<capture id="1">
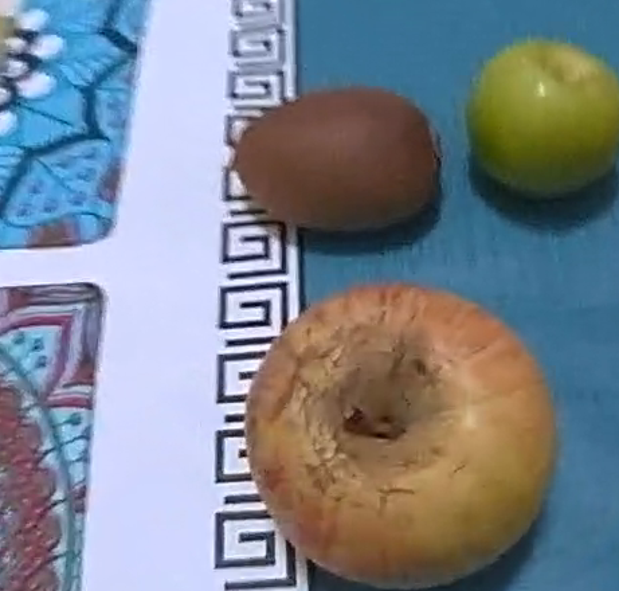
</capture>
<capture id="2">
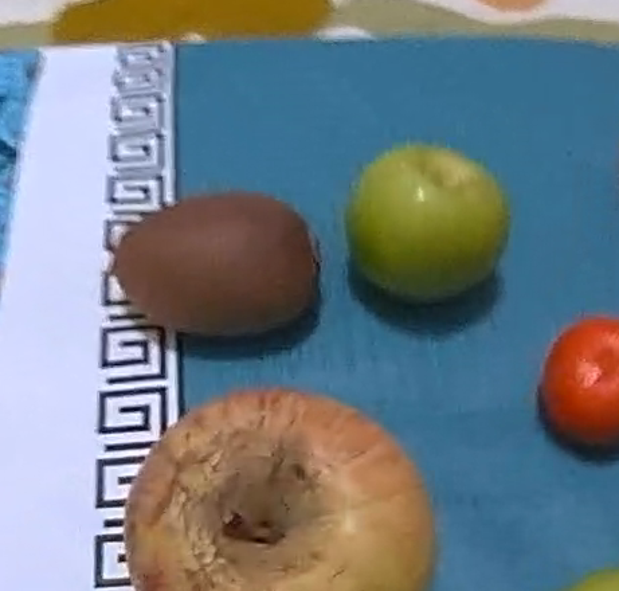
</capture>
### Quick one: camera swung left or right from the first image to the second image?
right

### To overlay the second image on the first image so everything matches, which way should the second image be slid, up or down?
up

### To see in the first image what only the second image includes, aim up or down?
up

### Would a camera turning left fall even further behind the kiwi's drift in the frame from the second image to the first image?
yes

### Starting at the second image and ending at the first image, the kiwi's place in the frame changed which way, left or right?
right

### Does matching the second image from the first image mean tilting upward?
yes

